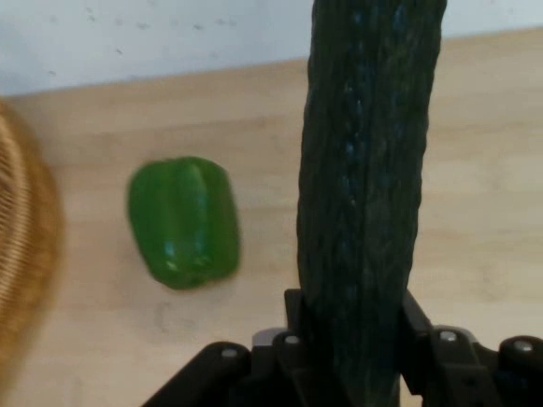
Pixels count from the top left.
(1) Camera-to-long dark green cucumber seen at x=366, y=169 range?
Options: 55.4 cm | 14.0 cm | 27.8 cm | 7.0 cm
Solution: 14.0 cm
(2) the green bell pepper seen at x=184, y=222 how wide
Options: 4.0 cm | 2.2 cm | 7.5 cm
Solution: 7.5 cm
(3) How far from the green bell pepper seen at x=184, y=222 is the long dark green cucumber seen at x=366, y=169?
Options: 51.1 cm | 23.4 cm
Solution: 23.4 cm
